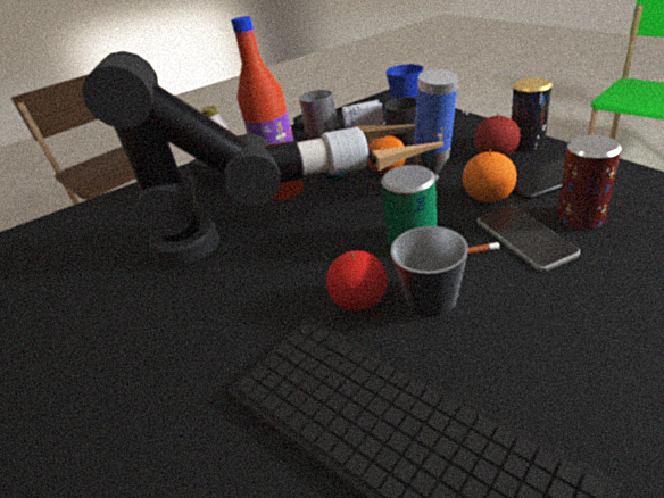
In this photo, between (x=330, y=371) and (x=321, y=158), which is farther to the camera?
(x=321, y=158)

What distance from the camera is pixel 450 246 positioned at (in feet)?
1.85

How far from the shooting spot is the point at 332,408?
18.32 inches

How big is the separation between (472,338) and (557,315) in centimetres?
10.7

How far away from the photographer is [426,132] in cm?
70.5

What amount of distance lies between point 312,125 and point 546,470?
2.521 ft

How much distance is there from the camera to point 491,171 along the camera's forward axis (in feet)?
2.25

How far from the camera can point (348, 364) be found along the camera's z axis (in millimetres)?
504

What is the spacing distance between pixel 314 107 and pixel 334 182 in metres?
0.18

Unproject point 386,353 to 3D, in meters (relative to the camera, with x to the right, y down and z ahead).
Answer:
(0.063, 0.119, 0.529)

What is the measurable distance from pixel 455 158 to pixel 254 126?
0.38 meters

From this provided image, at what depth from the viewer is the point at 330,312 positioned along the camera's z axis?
598mm

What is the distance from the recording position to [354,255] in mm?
569

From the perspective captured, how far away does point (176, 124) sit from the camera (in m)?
0.62

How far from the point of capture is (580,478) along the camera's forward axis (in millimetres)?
373

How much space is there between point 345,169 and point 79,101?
2183mm

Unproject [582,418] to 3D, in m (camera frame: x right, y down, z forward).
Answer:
(0.238, 0.161, 0.426)

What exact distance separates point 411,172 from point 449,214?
135 millimetres

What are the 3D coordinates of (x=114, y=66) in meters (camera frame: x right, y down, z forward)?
(-0.257, -0.217, 0.561)
